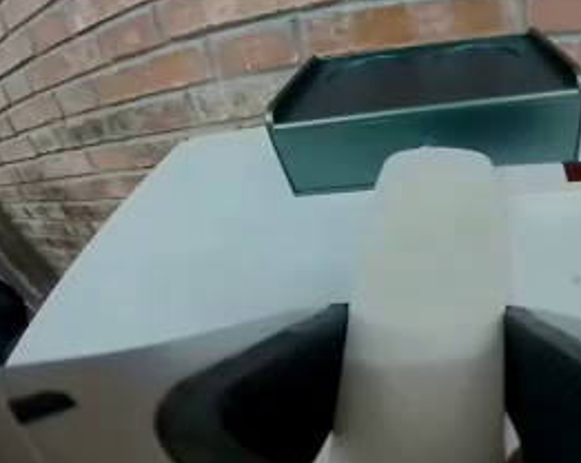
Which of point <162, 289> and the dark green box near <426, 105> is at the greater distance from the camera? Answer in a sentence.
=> Seen from the camera, of point <162, 289> and the dark green box near <426, 105> the further one is point <162, 289>.
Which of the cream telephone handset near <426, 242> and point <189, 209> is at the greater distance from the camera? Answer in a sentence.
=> Seen from the camera, of the cream telephone handset near <426, 242> and point <189, 209> the further one is point <189, 209>.
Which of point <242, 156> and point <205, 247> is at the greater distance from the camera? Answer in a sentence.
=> Seen from the camera, of point <242, 156> and point <205, 247> the further one is point <242, 156>.
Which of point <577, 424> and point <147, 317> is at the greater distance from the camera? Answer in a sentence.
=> Seen from the camera, of point <577, 424> and point <147, 317> the further one is point <147, 317>.
